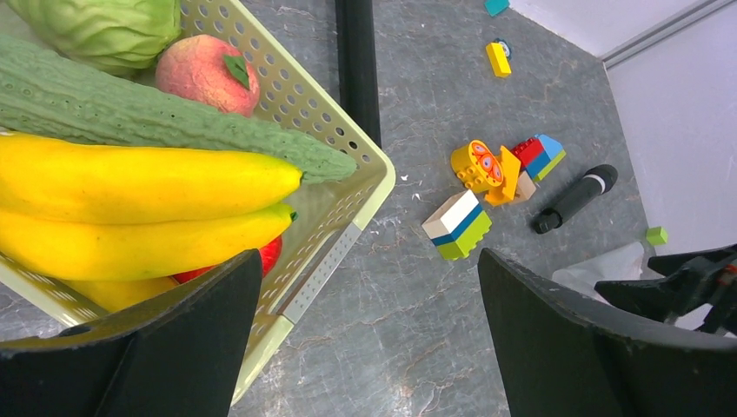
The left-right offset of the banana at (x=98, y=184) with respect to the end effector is 11.6 cm to the left.
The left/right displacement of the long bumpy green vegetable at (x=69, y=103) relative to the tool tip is 14.7 cm to the left.
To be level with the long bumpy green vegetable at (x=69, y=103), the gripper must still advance 7.6 cm.
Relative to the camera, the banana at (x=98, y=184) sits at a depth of 16.0 cm.
